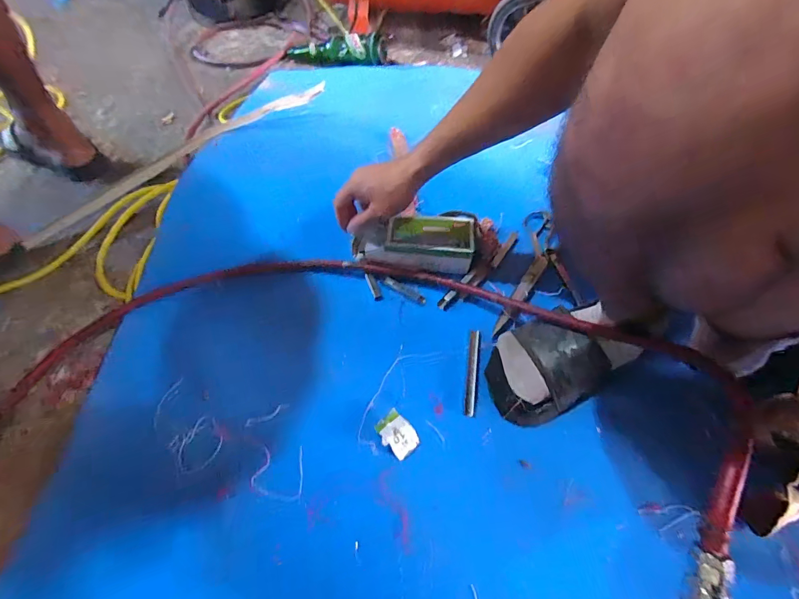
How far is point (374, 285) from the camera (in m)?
0.525
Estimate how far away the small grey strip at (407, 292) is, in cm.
52.1
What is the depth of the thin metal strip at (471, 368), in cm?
45.1
